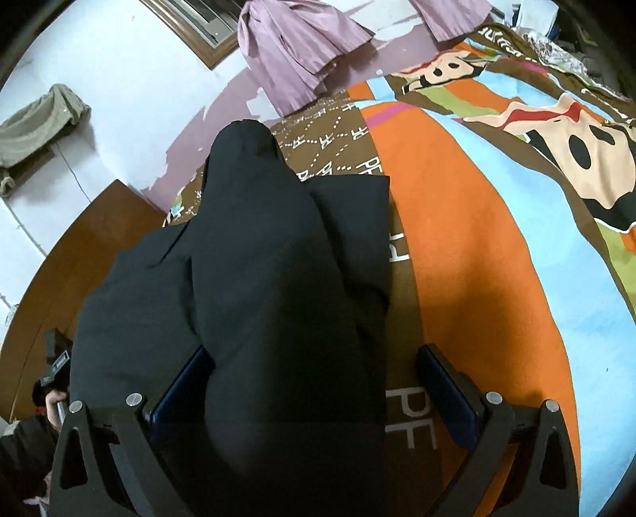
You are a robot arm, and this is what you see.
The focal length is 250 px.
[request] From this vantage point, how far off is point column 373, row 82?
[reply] Roughly 22.4 in
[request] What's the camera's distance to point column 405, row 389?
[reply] Roughly 3.7 in
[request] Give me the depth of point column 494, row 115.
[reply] Roughly 9.8 in
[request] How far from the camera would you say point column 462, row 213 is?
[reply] Roughly 4.8 in
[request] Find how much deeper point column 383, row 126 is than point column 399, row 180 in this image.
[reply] Roughly 2.6 in
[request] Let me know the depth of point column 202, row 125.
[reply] Roughly 36.1 in
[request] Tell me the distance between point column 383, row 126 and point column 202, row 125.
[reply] Roughly 42.1 in
